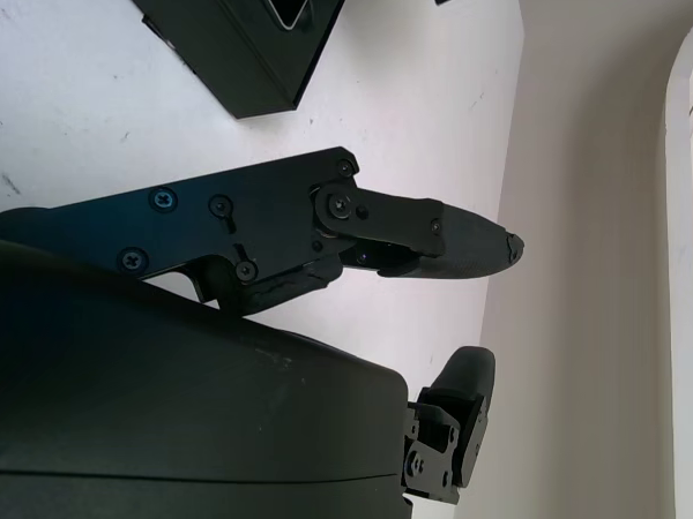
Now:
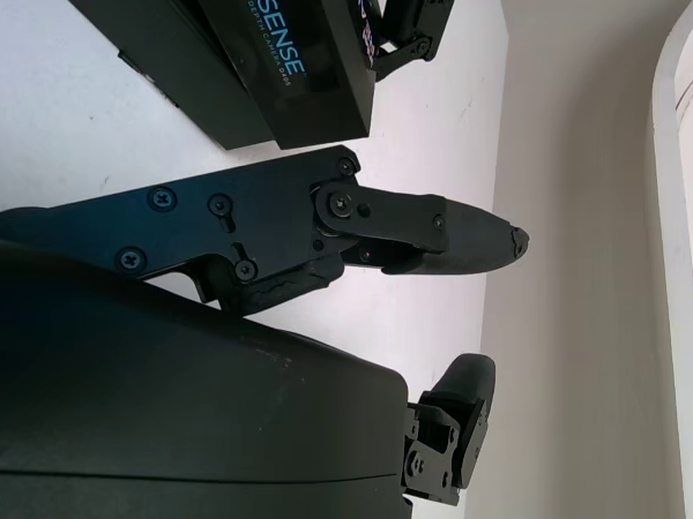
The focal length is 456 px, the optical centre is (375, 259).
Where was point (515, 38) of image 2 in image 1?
[532, 35]
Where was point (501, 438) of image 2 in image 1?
[497, 430]
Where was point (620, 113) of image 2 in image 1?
[634, 114]
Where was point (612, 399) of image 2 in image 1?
[610, 396]
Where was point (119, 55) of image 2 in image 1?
[143, 20]
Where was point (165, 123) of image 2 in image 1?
[183, 90]
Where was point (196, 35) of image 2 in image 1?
[216, 3]
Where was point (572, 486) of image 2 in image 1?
[565, 479]
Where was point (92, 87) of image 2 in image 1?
[116, 49]
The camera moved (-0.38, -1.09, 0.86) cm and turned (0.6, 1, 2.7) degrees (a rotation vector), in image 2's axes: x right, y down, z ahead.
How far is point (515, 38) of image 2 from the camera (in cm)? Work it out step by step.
Match in image 1: (532, 35)
Lens distortion: small
With the camera's turn undone = (532, 35) rotated by (-0.6, -1, -2.7) degrees = (512, 35)
Disparity in x = 512 - 515 = -3 px, too small to triangulate
Depth by eye: about 84.6 cm
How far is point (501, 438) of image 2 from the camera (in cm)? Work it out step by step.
Match in image 1: (497, 430)
Lens distortion: small
With the camera's turn undone = (497, 430) rotated by (-0.6, -1, -2.7) degrees = (497, 429)
Disparity in y = 429 - 438 = -9 px, too small to triangulate
Depth by eye: about 62.9 cm
